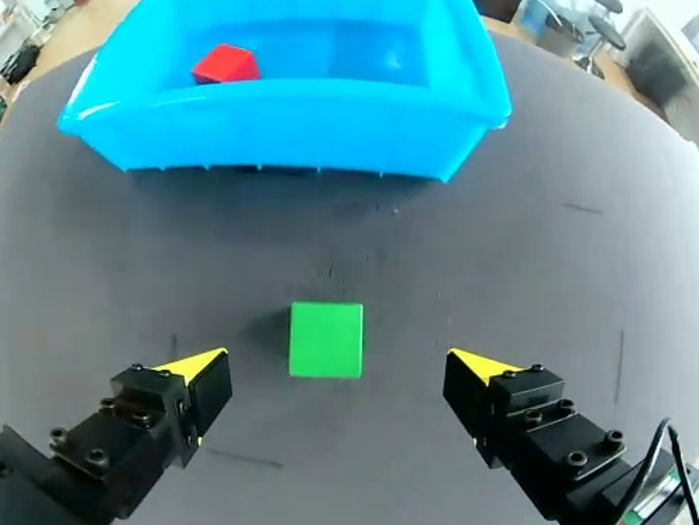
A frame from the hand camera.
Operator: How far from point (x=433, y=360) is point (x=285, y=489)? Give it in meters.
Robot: The straight-line distance between point (x=285, y=489) and point (x=433, y=360) is 0.108 m.
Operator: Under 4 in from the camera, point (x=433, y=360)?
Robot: No
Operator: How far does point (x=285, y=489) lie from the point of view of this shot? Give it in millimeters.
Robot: Point (x=285, y=489) appears at a camera distance of 126 mm.
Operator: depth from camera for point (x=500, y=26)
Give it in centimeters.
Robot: Measured from the camera, point (x=500, y=26) is 115.4 cm away.
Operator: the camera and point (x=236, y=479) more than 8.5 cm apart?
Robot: Yes
